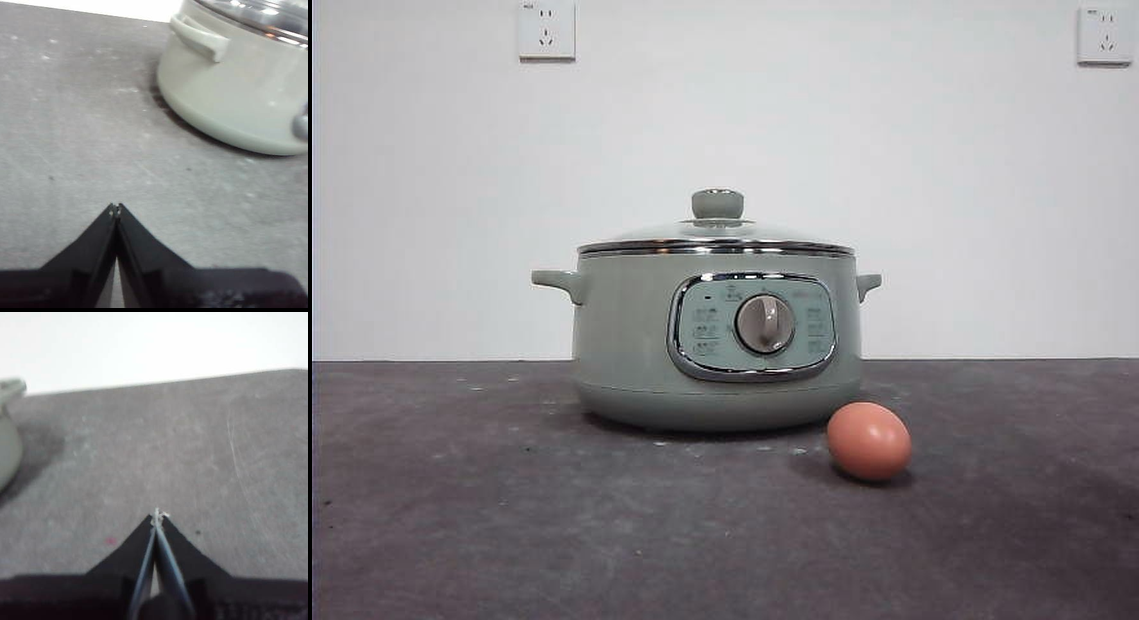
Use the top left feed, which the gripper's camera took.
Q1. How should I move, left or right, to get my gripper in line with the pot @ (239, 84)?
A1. right

